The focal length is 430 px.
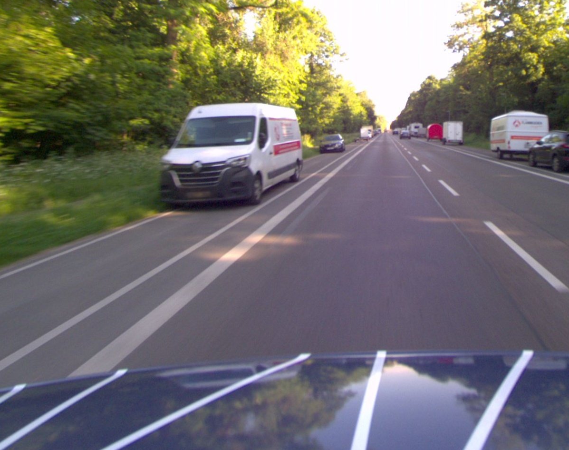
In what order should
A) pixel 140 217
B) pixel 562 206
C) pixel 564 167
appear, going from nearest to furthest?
pixel 562 206, pixel 140 217, pixel 564 167

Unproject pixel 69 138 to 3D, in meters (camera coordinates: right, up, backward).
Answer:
(-7.02, 3.10, -16.41)

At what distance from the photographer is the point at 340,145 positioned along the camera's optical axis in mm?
32504

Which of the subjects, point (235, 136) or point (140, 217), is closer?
point (140, 217)

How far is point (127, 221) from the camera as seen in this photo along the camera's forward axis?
947cm

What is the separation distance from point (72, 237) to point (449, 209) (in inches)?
266

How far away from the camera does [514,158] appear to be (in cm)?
2190

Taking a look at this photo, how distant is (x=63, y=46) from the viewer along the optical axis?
53.5ft

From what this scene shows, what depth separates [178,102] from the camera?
22706mm

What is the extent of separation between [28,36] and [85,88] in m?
2.07

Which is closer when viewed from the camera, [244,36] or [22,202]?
[22,202]

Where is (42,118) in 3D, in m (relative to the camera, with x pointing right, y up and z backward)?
(-6.48, 3.08, -13.45)

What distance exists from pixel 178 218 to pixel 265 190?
2011 millimetres

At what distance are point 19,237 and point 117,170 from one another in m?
9.15

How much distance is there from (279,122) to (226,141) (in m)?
1.80

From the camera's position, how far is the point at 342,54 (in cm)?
6166

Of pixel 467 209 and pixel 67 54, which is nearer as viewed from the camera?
pixel 467 209

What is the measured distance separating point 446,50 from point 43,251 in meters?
53.0

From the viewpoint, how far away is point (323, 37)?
6371 centimetres

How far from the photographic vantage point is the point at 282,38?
146 ft

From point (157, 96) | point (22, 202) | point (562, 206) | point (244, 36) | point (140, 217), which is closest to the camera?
point (562, 206)

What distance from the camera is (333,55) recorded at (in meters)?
61.7

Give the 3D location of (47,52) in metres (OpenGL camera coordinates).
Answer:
(-7.05, 5.38, -14.43)
